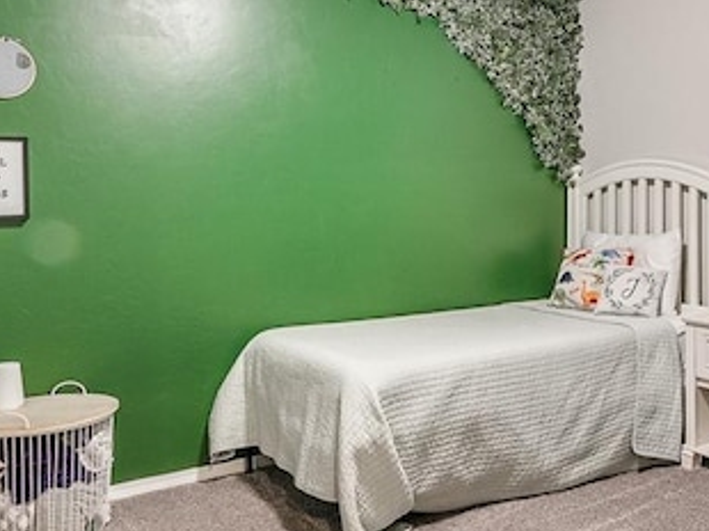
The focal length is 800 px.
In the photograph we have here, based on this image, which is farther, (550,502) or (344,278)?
(344,278)

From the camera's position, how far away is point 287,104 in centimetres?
345

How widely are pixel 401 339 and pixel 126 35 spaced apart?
1603 millimetres

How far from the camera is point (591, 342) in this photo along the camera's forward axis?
3.19 meters

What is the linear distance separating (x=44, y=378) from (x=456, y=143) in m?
2.15

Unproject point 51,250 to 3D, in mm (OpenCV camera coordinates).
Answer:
(-1120, -63, 3002)

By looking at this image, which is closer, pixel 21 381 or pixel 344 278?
pixel 21 381

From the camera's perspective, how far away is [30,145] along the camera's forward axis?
9.62 feet

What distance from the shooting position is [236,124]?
3.34 meters

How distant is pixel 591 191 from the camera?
4.22 meters

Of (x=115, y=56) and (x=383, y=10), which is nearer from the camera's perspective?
(x=115, y=56)

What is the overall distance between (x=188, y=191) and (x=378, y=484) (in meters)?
1.39

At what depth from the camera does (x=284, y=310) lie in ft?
11.6

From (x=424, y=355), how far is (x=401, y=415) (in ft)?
0.82

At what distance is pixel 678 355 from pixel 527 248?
1.04 meters

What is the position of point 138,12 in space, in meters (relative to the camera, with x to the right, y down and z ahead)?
(-0.85, -1.00, 3.08)

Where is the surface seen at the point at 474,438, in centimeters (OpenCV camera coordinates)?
(43, 60, 288)

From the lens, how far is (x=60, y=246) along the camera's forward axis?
301cm

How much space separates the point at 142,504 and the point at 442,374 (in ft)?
4.10

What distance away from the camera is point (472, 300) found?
4.07 metres

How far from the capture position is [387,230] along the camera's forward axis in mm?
3781
